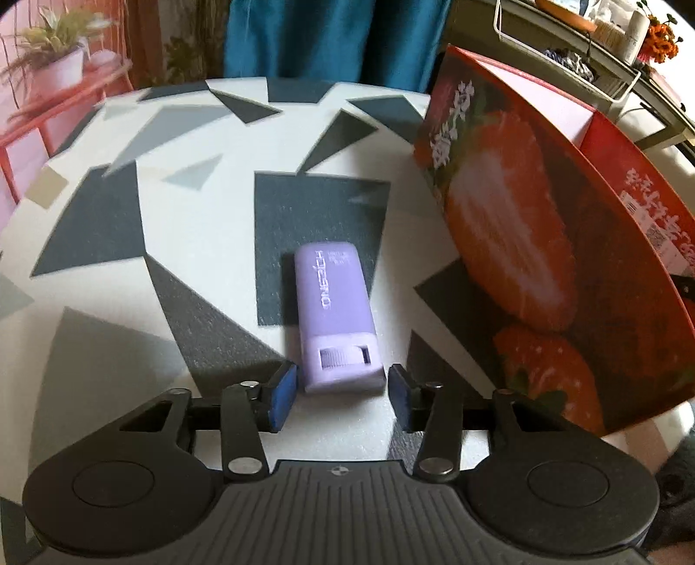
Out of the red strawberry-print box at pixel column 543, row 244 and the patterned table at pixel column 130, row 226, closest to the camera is the red strawberry-print box.
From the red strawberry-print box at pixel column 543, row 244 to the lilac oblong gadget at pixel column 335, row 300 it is 111 mm.
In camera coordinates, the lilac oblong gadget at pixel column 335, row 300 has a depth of 158 mm.
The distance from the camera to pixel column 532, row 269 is 152 mm.
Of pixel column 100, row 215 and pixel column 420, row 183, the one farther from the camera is pixel column 420, row 183.
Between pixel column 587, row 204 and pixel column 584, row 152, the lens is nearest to pixel column 587, row 204.
